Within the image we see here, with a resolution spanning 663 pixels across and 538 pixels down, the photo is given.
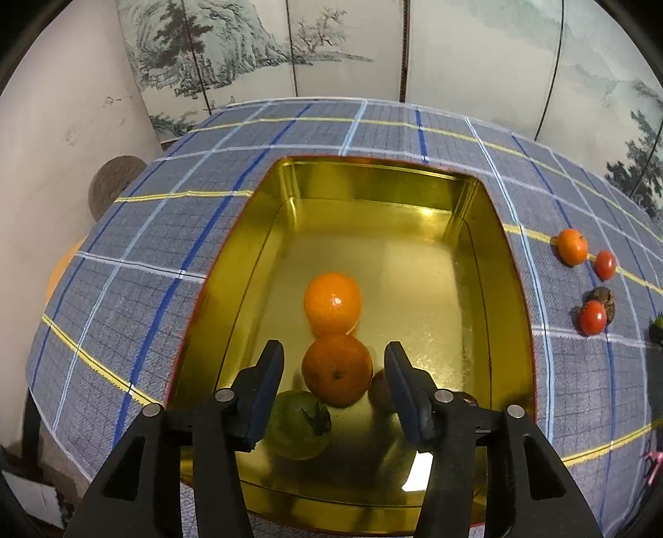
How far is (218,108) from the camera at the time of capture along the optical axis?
0.96 meters

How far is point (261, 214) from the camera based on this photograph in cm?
18.2

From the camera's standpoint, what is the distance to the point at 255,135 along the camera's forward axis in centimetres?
33.5

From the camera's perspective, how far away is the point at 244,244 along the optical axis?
6.44 inches

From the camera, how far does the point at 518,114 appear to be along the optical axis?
52.3 cm

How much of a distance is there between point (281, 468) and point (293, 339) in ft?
0.27

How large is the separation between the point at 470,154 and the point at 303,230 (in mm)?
270

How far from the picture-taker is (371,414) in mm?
130

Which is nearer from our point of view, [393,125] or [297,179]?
[297,179]

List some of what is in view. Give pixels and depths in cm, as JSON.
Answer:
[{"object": "gold tin", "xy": [497, 257], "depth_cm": 14.5}, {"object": "brown fruit", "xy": [379, 389], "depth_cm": 13.3}, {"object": "green tomato", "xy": [301, 431], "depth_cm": 10.0}]

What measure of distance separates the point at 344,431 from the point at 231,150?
0.36 m

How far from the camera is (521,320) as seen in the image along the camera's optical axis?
0.11 meters

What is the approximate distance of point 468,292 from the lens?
0.558 ft

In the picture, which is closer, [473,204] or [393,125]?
[473,204]

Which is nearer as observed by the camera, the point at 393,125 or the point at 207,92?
the point at 393,125

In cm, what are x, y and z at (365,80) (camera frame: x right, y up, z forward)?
(11.1, 67.8, 65.9)

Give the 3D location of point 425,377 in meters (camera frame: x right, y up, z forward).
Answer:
(0.035, -0.036, 0.086)

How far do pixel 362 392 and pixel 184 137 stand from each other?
1.731 feet
